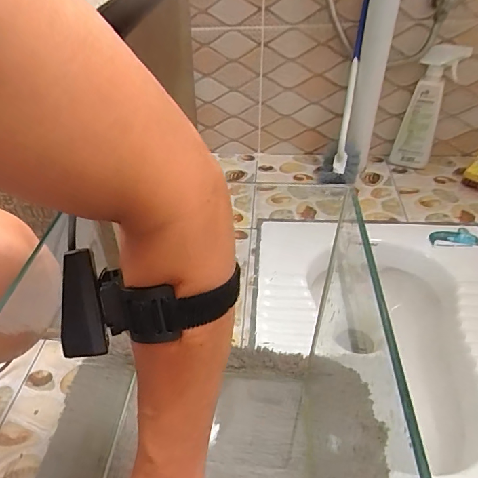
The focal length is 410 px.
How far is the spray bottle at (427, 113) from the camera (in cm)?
86.6
